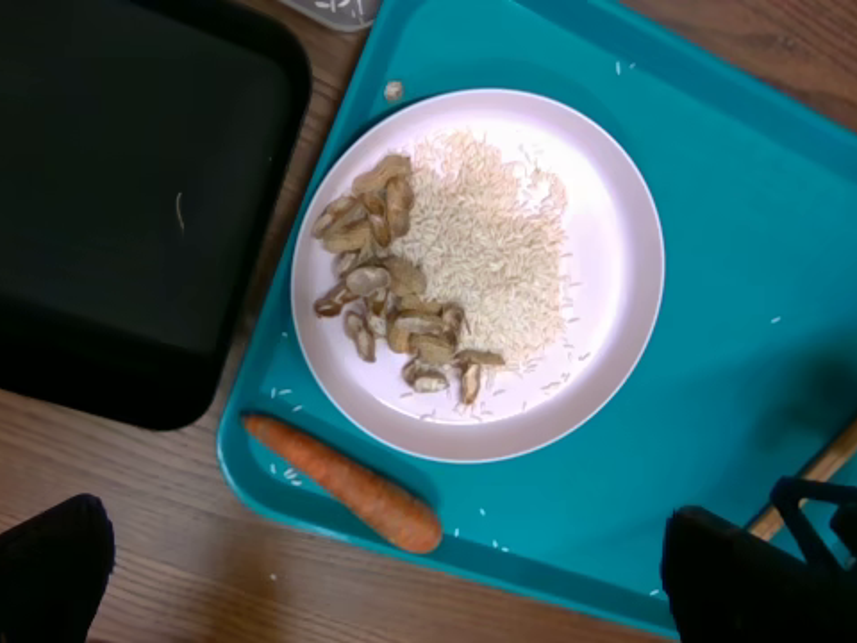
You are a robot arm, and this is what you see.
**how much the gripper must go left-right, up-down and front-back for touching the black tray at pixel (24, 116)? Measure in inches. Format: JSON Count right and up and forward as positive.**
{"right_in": -6.5, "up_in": 1.6, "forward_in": 8.0}

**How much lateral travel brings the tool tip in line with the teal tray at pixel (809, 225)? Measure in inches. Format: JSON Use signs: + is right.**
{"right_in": 9.1}

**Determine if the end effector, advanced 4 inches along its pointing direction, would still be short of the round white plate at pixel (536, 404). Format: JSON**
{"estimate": true}

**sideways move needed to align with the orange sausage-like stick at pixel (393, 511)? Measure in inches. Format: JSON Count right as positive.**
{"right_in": 0.1}

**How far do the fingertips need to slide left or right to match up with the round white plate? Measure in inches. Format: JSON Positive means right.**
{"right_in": 3.2}

